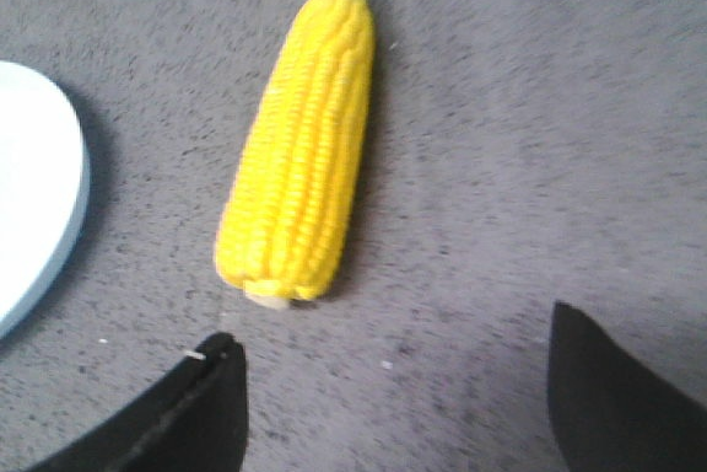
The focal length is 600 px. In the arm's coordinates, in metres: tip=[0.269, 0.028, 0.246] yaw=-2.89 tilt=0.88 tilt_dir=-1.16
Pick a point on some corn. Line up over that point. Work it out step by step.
Corn: at (301, 141)
Where the gripper would land: (470, 457)
Gap right in the image ≈ -0.058 m
Gap up in the image ≈ 0.119 m
Image right, in the arm's axes = (cos(yaw), sin(yaw)) = (cos(-2.89), sin(-2.89)) = (-0.969, -0.249)
Image up, in the arm's axes = (-sin(yaw), cos(yaw)) = (0.249, -0.969)
Move = gap right × image right + gap up × image up = -0.058 × (-0.969, -0.249) + 0.119 × (0.249, -0.969) = (0.086, -0.101) m
Target = tip + move = (0.269, 0.028) + (0.086, -0.101) = (0.355, -0.073) m
Length of the move = √(0.086² + (-0.101)²) = 0.133 m
Lined up already (within 0.02 m)? 0.133 ≥ 0.02, so no
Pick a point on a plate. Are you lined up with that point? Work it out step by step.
Plate: at (37, 189)
Where the gripper would land: (470, 457)
Gap right in the image ≈ -0.214 m
Gap up in the image ≈ 0.136 m
Image right, in the arm's axes = (cos(yaw), sin(yaw)) = (cos(-2.89), sin(-2.89)) = (-0.969, -0.249)
Image up, in the arm's axes = (-sin(yaw), cos(yaw)) = (0.249, -0.969)
Move = gap right × image right + gap up × image up = -0.214 × (-0.969, -0.249) + 0.136 × (0.249, -0.969) = (0.241, -0.078) m
Target = tip + move = (0.269, 0.028) + (0.241, -0.078) = (0.510, -0.050) m
Length of the move = √(0.241² + (-0.078)²) = 0.253 m
Lined up (within 0.02 m)? 0.253 ≥ 0.02, so no
